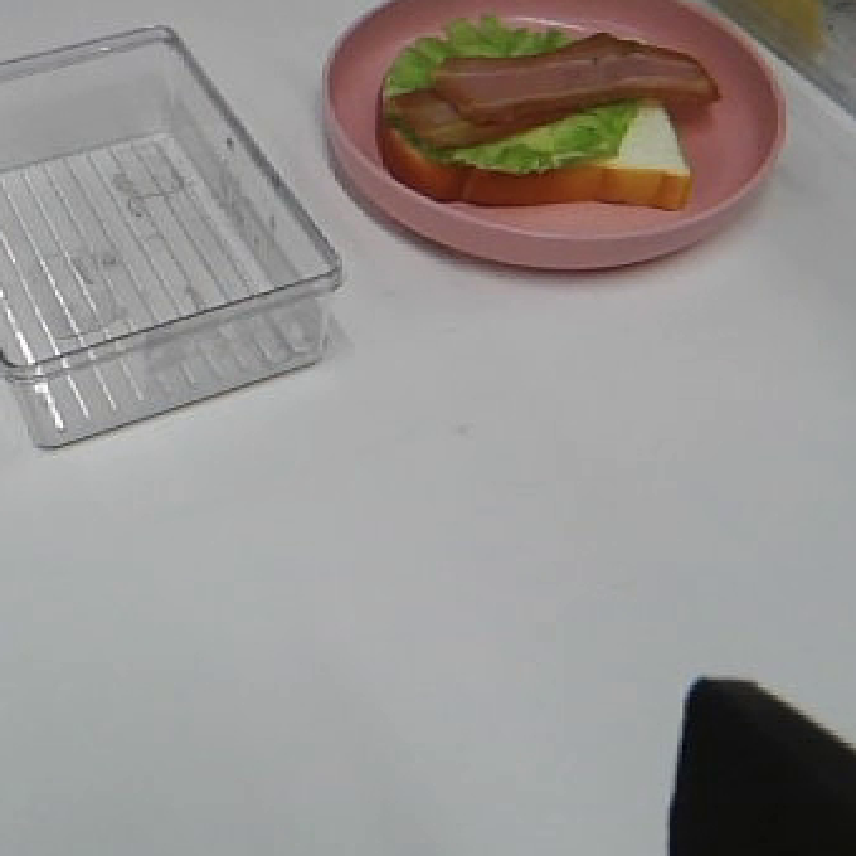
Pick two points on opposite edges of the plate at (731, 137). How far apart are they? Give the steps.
True size: about 20.4 cm
Edge pixels: (326, 119), (784, 119)
Size in the image = 784 - 326 = 458 px
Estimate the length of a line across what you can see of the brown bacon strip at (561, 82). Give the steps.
True size: about 12.0 cm
Edge pixels: (448, 101), (695, 61)
Size in the image = sqrt((695 - 448)^2 + (101 - 61)^2) = 250 px
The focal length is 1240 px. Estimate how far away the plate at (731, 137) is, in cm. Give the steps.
Depth = focal length * true size / size in the image = 1240 * 20.4 / 458 = 55.2 cm
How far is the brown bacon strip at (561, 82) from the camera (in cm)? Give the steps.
Depth = focal length * true size / size in the image = 1240 * 12.0 / 250 = 59.5 cm
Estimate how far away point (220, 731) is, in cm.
39.4
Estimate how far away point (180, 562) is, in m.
0.437
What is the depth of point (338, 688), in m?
0.404
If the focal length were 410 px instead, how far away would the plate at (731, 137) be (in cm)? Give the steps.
Depth = focal length * true size / size in the image = 410 * 20.4 / 458 = 18.3 cm
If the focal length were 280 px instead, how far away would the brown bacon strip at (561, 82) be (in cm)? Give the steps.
Depth = focal length * true size / size in the image = 280 * 12.0 / 250 = 13.4 cm
